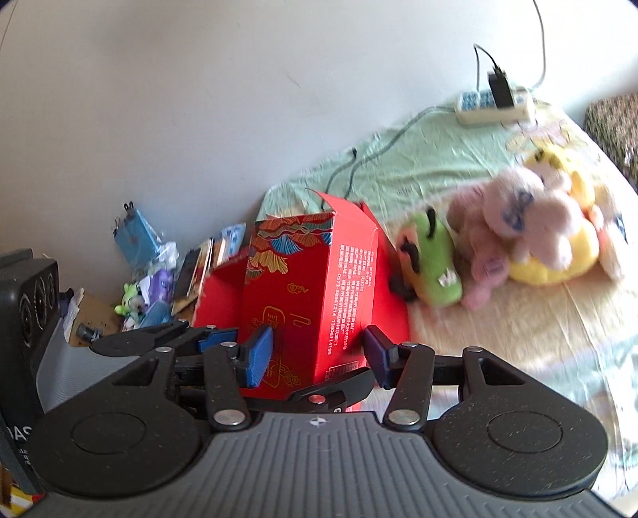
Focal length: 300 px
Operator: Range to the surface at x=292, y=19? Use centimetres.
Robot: It's about 46.9 centimetres away.
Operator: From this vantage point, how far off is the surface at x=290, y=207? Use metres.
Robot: Depth: 0.682 metres.
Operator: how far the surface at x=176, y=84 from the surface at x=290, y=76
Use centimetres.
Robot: About 27.3 centimetres, straight-line.
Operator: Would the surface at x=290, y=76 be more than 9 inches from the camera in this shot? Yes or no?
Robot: Yes.
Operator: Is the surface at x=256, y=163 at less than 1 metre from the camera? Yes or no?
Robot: Yes.
